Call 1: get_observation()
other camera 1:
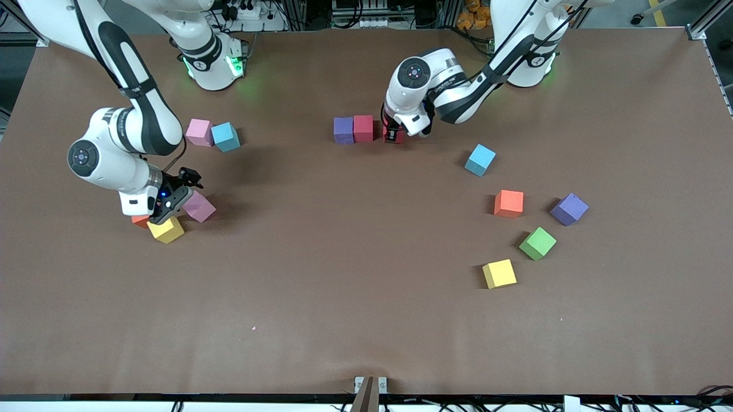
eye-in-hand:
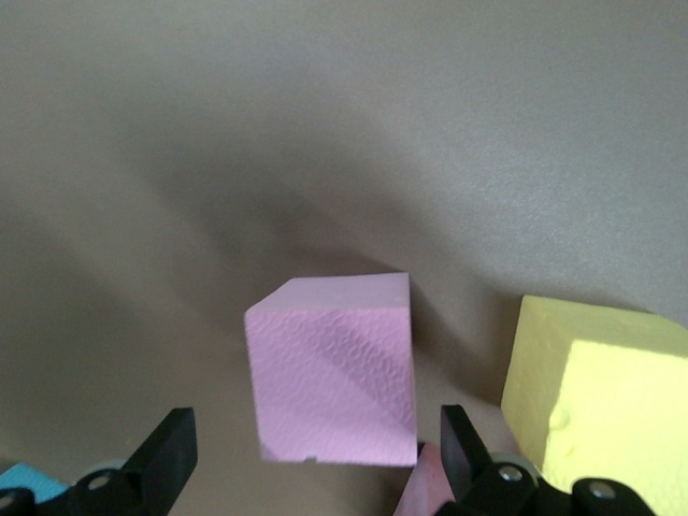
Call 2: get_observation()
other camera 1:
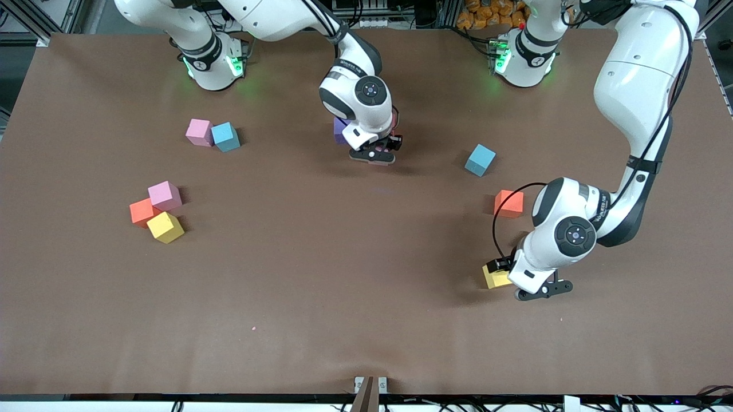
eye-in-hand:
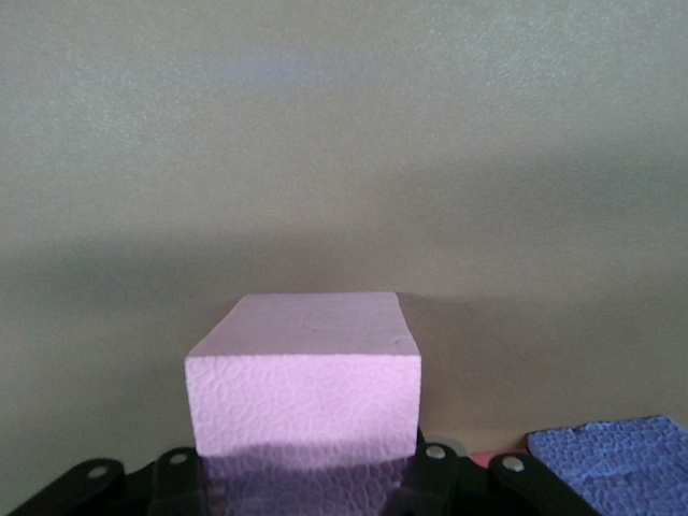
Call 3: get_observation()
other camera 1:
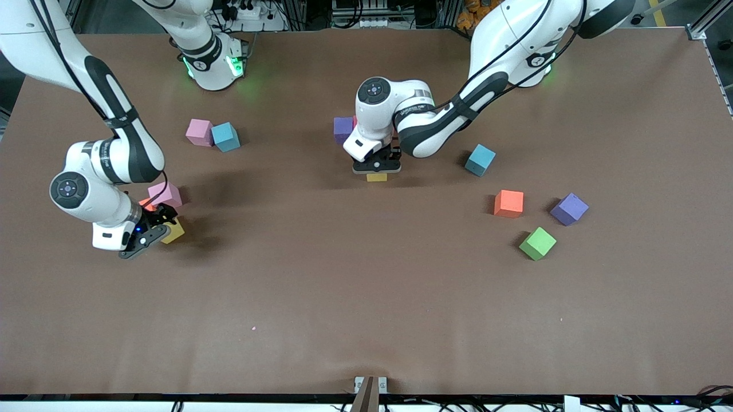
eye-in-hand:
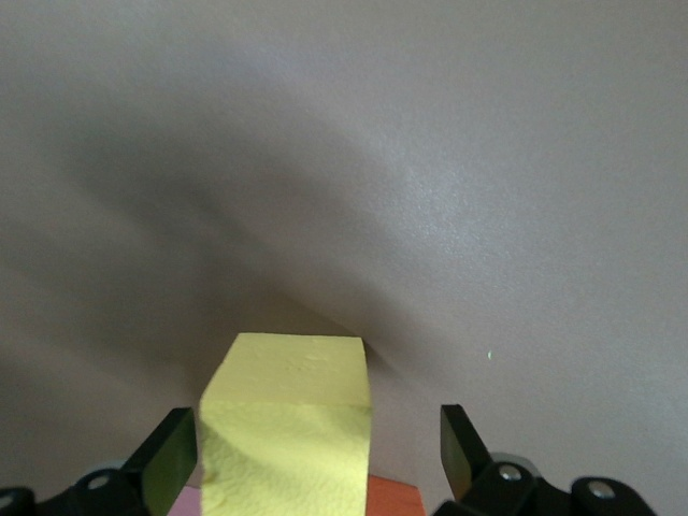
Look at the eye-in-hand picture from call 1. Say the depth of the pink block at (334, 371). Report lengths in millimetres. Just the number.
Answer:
142
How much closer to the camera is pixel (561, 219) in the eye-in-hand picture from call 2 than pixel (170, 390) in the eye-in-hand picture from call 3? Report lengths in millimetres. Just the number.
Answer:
43
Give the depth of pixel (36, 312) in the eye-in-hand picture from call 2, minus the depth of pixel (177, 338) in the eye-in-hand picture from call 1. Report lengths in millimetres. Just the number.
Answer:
-47
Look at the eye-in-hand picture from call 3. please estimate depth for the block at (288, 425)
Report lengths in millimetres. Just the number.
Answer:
136
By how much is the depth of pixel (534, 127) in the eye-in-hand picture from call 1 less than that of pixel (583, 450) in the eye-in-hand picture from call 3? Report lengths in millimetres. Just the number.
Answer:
31
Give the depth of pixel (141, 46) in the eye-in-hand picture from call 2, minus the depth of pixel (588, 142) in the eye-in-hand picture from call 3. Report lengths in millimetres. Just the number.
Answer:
-34
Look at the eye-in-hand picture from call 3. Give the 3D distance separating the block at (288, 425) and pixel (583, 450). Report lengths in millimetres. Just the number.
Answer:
164
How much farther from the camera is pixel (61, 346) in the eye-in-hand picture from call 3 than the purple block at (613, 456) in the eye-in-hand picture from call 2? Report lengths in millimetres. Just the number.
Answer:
32
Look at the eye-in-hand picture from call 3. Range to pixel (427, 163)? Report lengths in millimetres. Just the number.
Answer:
182
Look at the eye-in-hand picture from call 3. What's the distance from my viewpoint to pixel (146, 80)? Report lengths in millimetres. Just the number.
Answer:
172
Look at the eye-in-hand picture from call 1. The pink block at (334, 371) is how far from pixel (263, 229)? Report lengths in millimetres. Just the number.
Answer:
91
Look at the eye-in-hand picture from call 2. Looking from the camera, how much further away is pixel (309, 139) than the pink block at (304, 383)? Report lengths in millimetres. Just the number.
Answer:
45
